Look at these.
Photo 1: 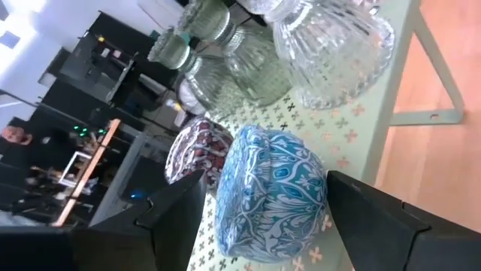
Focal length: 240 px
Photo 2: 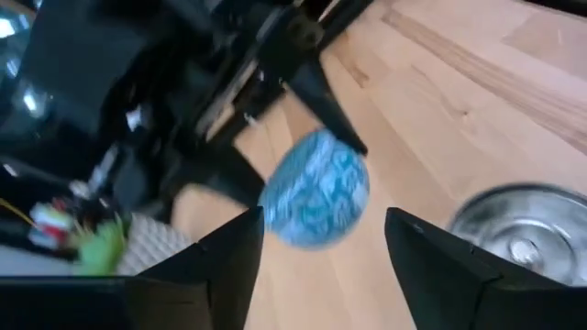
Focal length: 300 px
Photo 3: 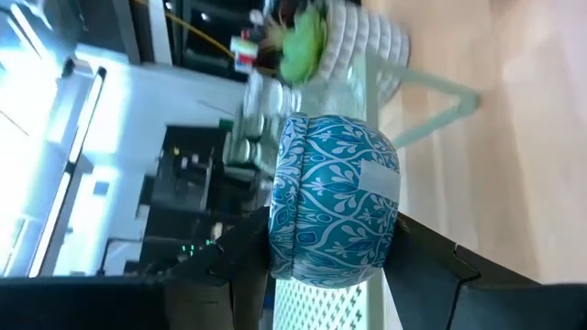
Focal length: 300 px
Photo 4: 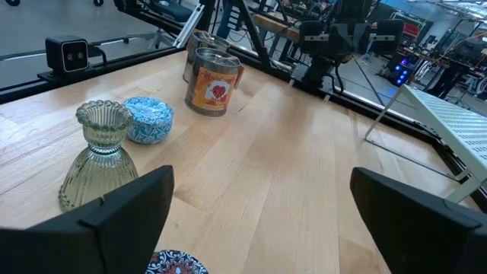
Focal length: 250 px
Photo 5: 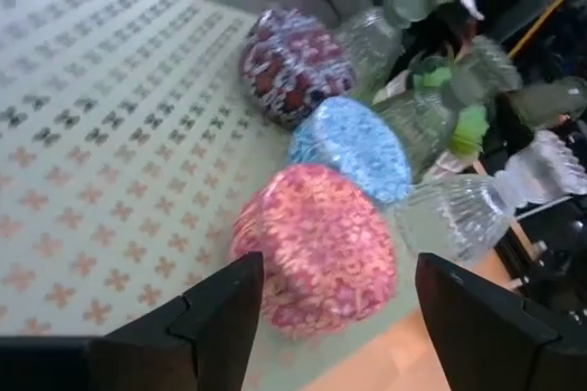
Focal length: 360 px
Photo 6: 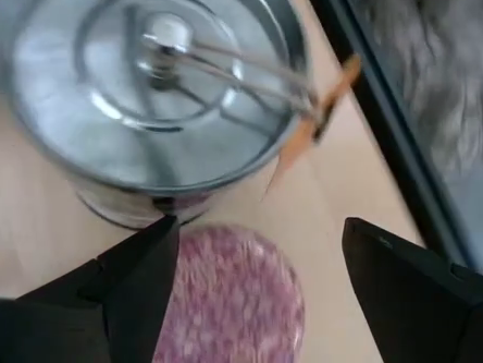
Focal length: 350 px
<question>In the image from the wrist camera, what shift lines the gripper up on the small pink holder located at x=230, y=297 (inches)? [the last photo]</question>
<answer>For a straight-on approach to the small pink holder located at x=230, y=297, shift the end effector 0.4 inches to the left and 1.2 inches down.</answer>
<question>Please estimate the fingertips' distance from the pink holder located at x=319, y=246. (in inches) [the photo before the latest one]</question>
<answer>Distance from the claw tips to the pink holder located at x=319, y=246 is estimated at 0.8 inches.</answer>
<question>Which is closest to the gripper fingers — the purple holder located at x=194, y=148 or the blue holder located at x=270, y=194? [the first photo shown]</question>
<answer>Between the purple holder located at x=194, y=148 and the blue holder located at x=270, y=194, the closer to the fingers is the blue holder.</answer>
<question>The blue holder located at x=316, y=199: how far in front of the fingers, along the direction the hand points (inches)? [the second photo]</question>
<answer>Only counting the approach direction, the blue holder located at x=316, y=199 is forward of the fingertip plane by 1.2 inches.</answer>
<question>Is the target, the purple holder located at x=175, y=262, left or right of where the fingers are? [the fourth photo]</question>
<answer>The purple holder located at x=175, y=262 lies to the gripper's left.</answer>
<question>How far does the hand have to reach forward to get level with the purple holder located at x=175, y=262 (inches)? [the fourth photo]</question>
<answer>In the gripper's forward direction, the gap from the tips to the purple holder located at x=175, y=262 measures 1.1 inches.</answer>
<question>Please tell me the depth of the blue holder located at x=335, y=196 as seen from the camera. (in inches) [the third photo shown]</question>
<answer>The blue holder located at x=335, y=196 lies at roughly 3.2 inches from the camera.</answer>
